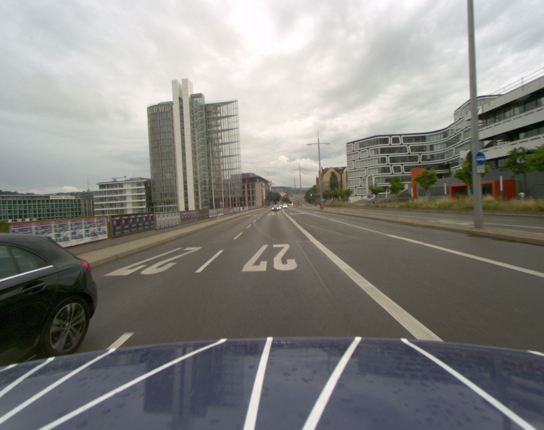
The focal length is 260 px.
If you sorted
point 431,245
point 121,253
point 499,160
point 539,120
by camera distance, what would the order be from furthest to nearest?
point 499,160 > point 539,120 > point 431,245 > point 121,253

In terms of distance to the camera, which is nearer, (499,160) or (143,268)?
(143,268)

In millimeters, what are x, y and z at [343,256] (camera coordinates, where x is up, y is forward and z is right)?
(-1398, 8901, 2392)

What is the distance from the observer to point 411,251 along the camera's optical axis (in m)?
9.35

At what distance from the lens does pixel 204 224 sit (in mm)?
22302

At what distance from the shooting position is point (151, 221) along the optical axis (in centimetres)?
1380

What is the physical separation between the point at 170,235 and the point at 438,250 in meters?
13.0

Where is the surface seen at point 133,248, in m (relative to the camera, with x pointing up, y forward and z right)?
(-1.51, 11.95, -6.36)

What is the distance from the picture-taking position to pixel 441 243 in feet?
35.0

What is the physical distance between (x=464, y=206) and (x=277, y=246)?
87.2 feet

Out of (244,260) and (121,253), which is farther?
(121,253)

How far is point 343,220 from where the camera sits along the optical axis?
25.9 meters

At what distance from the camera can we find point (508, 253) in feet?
27.7

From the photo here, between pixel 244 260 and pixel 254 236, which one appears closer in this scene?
pixel 244 260

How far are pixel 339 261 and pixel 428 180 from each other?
37542 mm

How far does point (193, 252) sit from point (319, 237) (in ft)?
23.7

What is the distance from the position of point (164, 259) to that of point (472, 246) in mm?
11091

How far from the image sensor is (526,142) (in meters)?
40.6

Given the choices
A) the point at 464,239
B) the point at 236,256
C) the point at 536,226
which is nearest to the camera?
the point at 236,256

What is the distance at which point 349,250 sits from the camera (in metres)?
10.0

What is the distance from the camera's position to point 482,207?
25741 mm

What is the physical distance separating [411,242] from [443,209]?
82.5 feet

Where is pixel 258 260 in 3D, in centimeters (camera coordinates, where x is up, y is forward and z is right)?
(-136, 787, -42)
